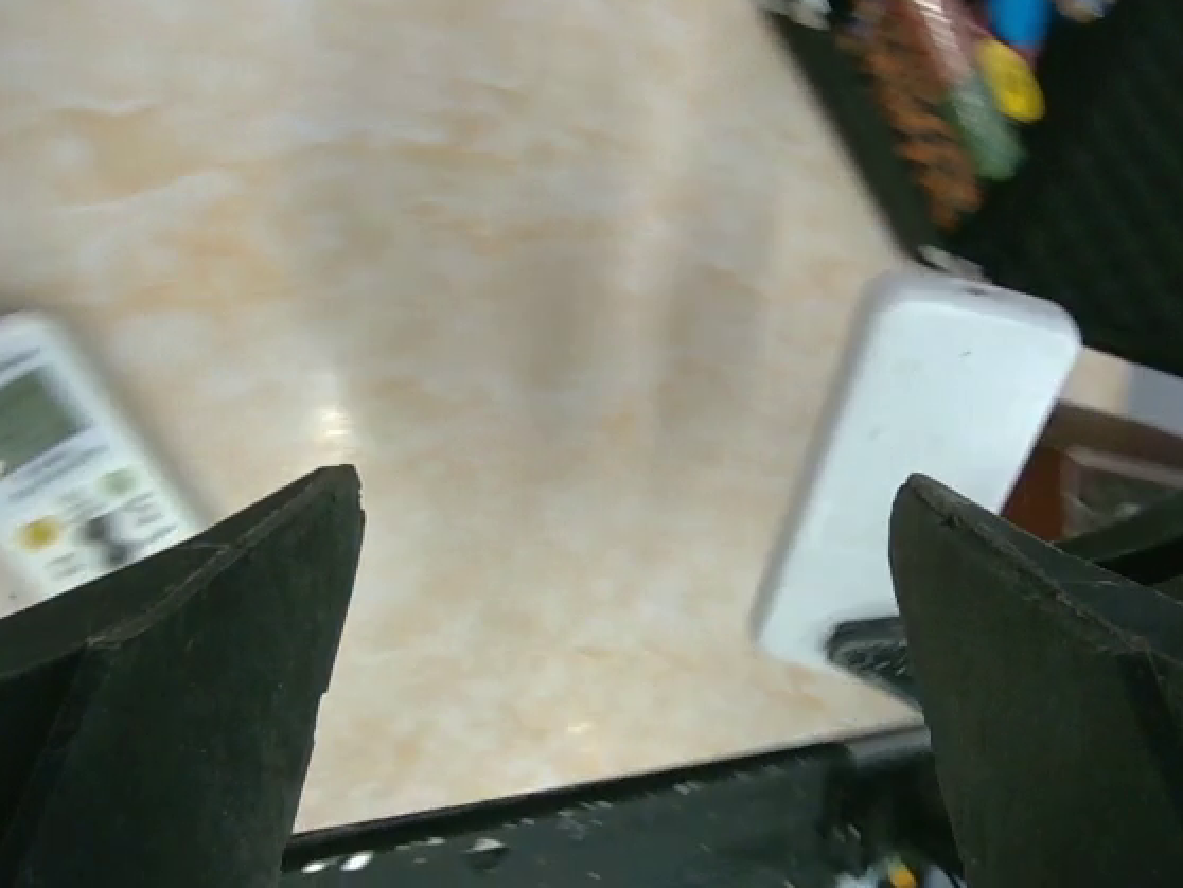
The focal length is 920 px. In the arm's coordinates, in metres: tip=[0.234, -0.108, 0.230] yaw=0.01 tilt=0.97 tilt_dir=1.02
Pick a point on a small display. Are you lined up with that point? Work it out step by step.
Small display: at (11, 422)
Where the gripper would land if it went straight down: (232, 384)
Gap right in the picture ≈ -0.068 m
Gap up in the picture ≈ -0.005 m
Picture right, in the arm's axes = (cos(yaw), sin(yaw)) = (cos(0.01), sin(0.01)) = (1.000, 0.010)
Picture up, in the arm's axes = (-sin(yaw), cos(yaw)) = (-0.010, 1.000)
Move = gap right · picture right + gap up · picture up = -0.068 · (1.000, 0.010) + (-0.005) · (-0.010, 1.000) = (-0.068, -0.006) m
Target = tip + move = (0.234, -0.108) + (-0.068, -0.006) = (0.166, -0.114) m
Distance to move = √((-0.068)² + (-0.006)²) = 0.068 m
Lined up (within 0.02 m)? 0.068 ≥ 0.02, so no
